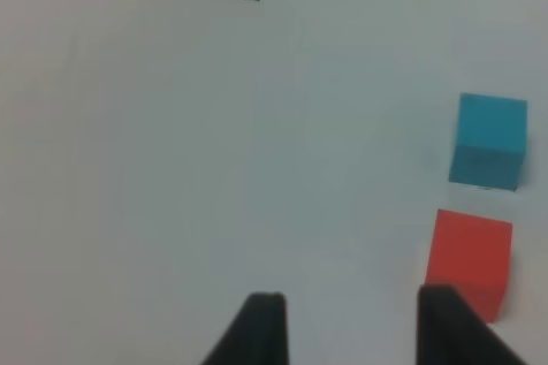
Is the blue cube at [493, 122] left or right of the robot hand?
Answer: Right.
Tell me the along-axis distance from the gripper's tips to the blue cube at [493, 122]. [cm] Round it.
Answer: Roughly 29 centimetres.
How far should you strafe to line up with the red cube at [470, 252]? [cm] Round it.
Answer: 7 centimetres to the right.
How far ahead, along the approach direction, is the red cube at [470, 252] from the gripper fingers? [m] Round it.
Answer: Roughly 0.21 metres.
